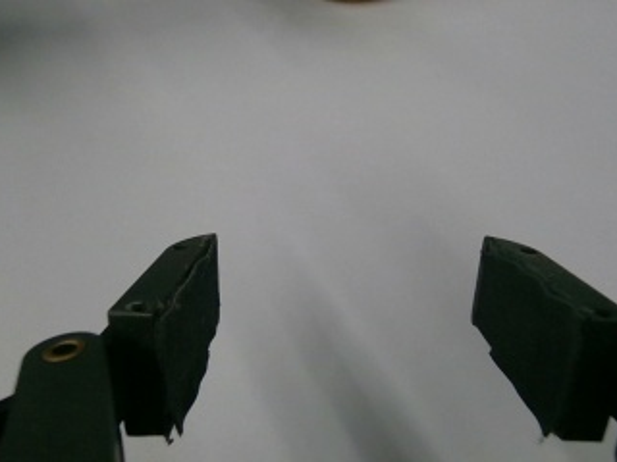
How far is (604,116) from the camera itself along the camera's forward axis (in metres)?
0.226

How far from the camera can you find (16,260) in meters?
0.206

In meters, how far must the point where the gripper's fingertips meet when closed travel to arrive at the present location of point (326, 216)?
0.094

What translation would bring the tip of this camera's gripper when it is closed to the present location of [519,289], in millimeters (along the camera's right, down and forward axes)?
(35, 6, -27)

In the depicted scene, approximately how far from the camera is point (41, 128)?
0.261 m

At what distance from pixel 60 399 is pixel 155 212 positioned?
0.168 m

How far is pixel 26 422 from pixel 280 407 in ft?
0.378

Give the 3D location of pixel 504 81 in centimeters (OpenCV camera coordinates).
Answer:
(11.7, -8.9, 24.9)

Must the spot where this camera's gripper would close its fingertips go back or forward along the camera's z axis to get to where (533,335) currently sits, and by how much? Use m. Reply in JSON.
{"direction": "back", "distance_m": 0.031}

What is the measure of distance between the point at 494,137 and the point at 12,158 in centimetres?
27.7

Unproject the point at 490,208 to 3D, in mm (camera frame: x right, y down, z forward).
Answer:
(86, -11, 199)

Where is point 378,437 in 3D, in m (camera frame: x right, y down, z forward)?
(0.025, 0.074, 0.149)

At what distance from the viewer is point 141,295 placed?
0.245ft

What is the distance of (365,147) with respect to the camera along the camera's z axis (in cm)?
22.8

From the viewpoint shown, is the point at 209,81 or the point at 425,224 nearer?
the point at 425,224

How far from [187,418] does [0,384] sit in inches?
3.28

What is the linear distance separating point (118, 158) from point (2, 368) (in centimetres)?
12.1

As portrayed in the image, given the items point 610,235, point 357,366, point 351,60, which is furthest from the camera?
point 351,60

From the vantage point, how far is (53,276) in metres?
0.199

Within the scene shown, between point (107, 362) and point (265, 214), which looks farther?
point (265, 214)

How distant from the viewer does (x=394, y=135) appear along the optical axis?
0.231 metres

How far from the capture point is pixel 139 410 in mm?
72

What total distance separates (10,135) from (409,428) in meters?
0.280

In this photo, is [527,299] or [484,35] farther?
[484,35]

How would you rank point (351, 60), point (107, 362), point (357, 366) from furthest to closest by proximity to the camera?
point (351, 60), point (357, 366), point (107, 362)

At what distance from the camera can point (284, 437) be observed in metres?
0.151

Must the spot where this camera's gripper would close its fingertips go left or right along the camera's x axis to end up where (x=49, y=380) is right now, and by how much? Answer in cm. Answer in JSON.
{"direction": "left", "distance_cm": 4.6}
